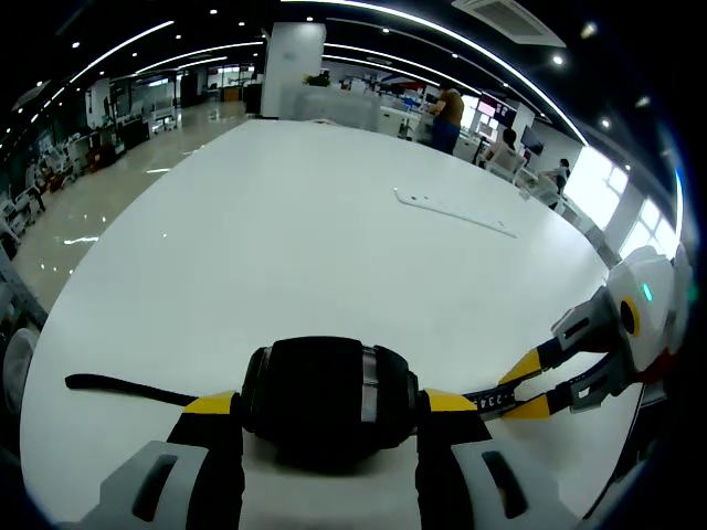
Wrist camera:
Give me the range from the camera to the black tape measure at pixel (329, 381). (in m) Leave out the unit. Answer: 0.072
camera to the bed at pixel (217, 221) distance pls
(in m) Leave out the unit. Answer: no bed visible
